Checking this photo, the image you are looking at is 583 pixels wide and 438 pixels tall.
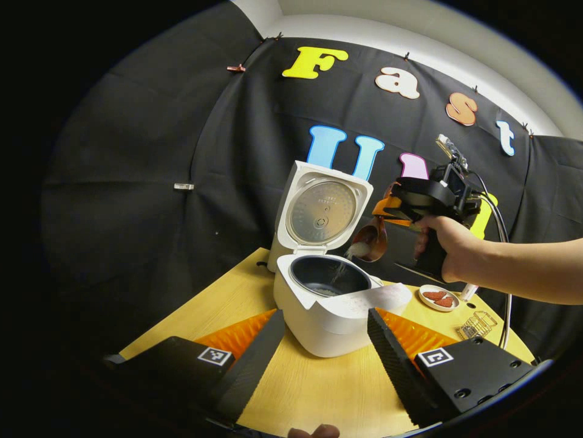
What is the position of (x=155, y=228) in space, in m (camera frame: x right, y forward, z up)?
(-0.580, 0.676, -0.040)

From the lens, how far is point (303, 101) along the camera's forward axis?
72.8 cm

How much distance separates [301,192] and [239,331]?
1.194 ft

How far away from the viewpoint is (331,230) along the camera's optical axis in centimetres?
52.9

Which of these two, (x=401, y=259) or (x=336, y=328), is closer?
(x=336, y=328)

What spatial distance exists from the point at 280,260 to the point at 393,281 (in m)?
0.655

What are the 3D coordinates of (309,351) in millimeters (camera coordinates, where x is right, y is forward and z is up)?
(22, 299, -294)

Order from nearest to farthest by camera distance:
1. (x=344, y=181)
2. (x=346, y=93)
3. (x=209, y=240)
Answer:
(x=344, y=181)
(x=346, y=93)
(x=209, y=240)

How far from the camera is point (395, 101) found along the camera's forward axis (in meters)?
0.657

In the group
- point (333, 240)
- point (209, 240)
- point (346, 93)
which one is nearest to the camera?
point (333, 240)

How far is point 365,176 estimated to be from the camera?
0.763 m

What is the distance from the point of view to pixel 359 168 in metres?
0.761

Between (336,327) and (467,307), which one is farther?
(467,307)

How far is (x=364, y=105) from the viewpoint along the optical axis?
0.694 metres

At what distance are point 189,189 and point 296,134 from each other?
54.9cm

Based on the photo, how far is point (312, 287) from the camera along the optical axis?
510 mm

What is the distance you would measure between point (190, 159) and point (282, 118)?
18.04 inches

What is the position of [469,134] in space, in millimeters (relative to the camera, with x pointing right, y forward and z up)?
(875, 579, 511)

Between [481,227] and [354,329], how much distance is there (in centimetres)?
99.0

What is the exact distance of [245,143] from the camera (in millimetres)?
794

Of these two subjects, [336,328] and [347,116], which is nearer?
[336,328]

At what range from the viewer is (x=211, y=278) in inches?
36.14

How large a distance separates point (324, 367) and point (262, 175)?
792 millimetres
